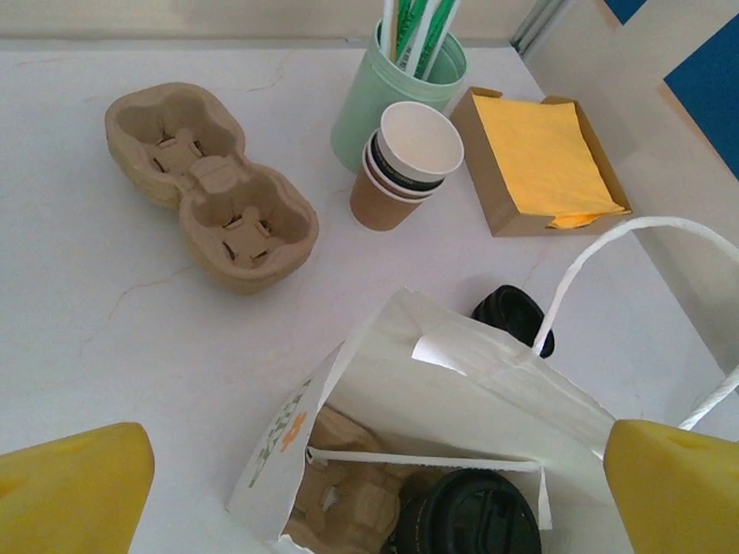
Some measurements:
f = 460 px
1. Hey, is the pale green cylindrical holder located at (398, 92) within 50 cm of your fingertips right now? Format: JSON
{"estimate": true}
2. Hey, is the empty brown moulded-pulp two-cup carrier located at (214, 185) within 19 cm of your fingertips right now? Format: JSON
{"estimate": false}
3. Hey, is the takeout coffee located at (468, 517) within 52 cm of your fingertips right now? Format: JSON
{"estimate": true}
